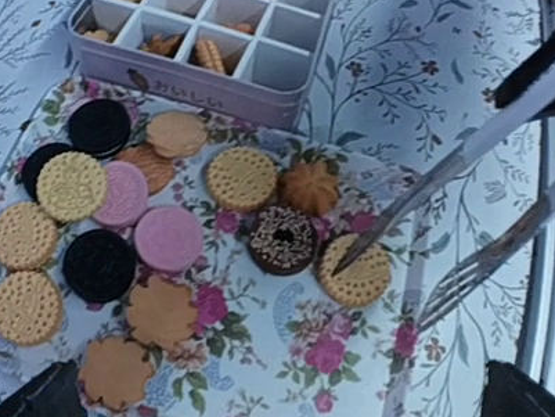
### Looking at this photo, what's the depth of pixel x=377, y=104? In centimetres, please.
37.2 centimeters

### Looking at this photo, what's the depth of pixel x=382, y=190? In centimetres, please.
33.9 centimeters

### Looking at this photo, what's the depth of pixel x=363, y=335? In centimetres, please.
29.5 centimeters

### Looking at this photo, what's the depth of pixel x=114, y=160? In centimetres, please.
31.5 centimeters

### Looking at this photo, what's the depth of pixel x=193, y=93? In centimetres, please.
31.9 centimeters

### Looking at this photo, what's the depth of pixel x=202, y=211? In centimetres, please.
31.2 centimeters

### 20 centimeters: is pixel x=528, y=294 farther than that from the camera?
Yes

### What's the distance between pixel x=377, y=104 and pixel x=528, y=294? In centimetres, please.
19.5 centimeters

